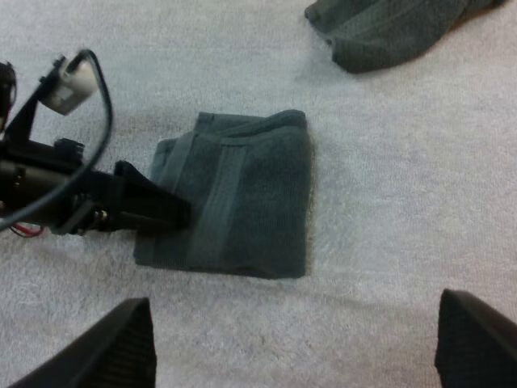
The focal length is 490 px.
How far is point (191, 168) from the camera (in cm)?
47.9
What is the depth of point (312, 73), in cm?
49.3
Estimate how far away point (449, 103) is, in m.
0.455
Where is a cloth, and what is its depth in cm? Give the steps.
Pixel: (241, 167)
Edges: (163, 187), (308, 195)
Apparent size = √((308 - 163)² + (195 - 187)²) = 145 px
Actual size ≈ 14.0 cm
Depth = focal length · actual size / apparent size = 490 · 14.0 / 145 = 47.3 cm
